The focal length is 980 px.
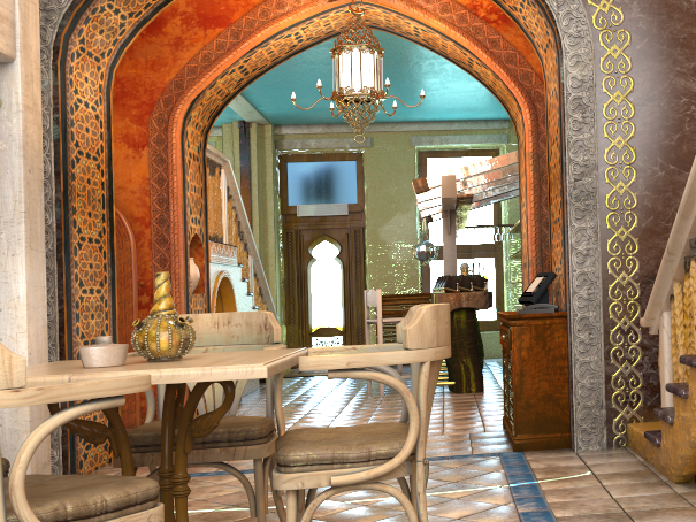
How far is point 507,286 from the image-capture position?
18.2 meters

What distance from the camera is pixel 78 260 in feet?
25.7

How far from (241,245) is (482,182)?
11.6 feet

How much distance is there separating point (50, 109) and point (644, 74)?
4.25m

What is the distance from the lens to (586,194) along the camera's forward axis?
7.10 m

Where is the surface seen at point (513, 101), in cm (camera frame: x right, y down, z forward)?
(179, -177, 1077)

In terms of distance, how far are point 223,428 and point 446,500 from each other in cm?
179

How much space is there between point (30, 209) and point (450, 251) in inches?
317

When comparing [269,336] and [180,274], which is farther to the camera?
[180,274]

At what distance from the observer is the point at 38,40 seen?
18.5 feet

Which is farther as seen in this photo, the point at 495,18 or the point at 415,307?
the point at 495,18

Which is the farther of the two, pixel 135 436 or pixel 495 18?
pixel 495 18

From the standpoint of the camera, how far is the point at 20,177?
5377 mm

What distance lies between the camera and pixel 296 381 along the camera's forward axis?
1558cm

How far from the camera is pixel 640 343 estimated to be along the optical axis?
7102 mm

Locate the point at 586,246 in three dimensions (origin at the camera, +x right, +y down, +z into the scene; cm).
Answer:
(174, -11, 707)

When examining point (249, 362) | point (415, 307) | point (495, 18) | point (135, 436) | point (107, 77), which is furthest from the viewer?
point (495, 18)

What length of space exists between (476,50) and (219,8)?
2.69 m

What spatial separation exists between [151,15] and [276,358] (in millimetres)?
5614

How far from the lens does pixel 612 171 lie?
7.17 metres

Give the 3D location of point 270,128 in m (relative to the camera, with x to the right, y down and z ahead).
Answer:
(-1.33, -2.36, 18.27)

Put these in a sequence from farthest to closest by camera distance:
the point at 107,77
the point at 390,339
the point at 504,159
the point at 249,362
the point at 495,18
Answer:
the point at 390,339
the point at 504,159
the point at 495,18
the point at 107,77
the point at 249,362

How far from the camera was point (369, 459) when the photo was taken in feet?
12.0
